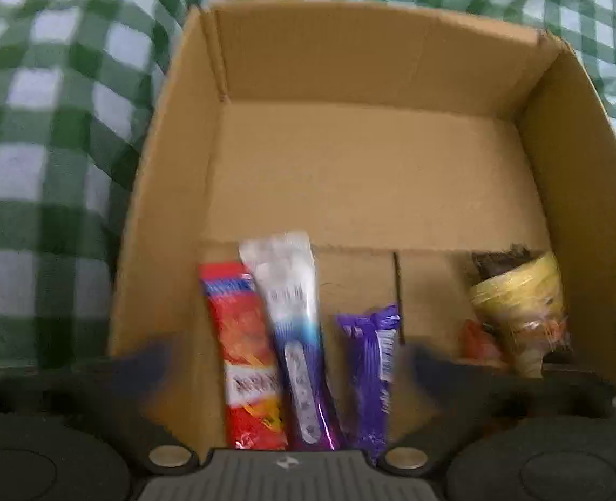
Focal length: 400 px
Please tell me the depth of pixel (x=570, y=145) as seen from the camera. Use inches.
9.8 inches.
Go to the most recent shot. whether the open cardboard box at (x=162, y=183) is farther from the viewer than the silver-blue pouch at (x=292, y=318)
No.
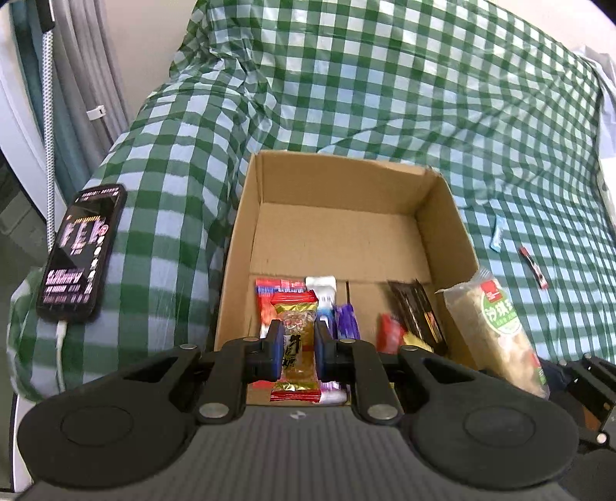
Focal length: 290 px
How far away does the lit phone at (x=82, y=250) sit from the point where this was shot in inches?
8.6 inches.
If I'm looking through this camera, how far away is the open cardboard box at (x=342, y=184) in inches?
16.6 inches.
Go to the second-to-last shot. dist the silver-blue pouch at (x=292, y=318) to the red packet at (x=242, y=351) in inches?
1.4 inches.
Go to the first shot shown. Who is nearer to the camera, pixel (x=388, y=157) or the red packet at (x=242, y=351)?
The red packet at (x=242, y=351).
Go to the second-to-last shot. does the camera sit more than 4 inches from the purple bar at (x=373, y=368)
Yes.
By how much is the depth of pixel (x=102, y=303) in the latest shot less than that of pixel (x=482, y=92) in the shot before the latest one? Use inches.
3.4 inches.
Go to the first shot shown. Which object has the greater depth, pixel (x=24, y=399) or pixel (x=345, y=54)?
Pixel (x=345, y=54).
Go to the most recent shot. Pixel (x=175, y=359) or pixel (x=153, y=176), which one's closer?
Pixel (x=175, y=359).
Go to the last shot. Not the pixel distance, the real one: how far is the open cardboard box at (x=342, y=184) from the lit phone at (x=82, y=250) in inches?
14.0 inches.
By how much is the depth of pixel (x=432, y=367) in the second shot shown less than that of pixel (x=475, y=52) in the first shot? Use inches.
7.0 inches.
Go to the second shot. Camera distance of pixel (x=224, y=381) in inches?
2.8 inches.
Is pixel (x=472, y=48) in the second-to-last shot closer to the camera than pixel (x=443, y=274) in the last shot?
Yes.
